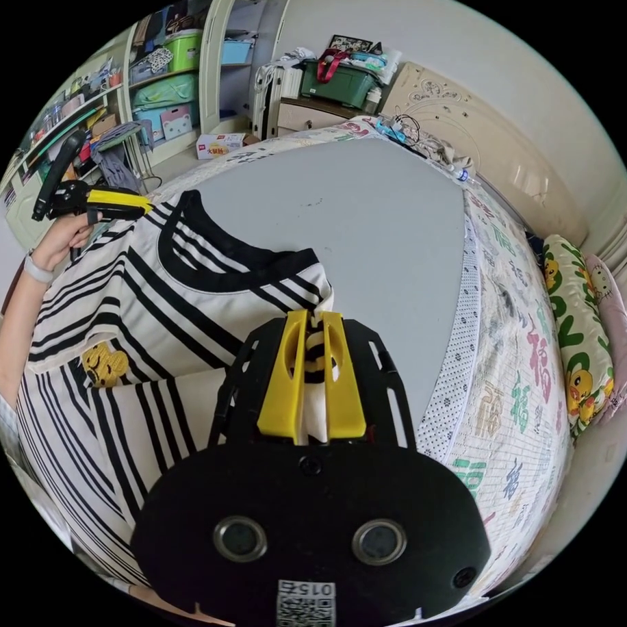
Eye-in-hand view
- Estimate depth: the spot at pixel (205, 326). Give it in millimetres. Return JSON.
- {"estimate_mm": 152}
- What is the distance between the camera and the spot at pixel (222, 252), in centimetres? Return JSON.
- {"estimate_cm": 18.7}
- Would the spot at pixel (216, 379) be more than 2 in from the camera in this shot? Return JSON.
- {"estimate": true}
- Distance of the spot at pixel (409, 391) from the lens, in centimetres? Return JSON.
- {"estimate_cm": 16.9}
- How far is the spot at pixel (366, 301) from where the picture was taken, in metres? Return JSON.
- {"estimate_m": 0.202}
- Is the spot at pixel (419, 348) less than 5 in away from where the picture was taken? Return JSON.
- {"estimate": false}
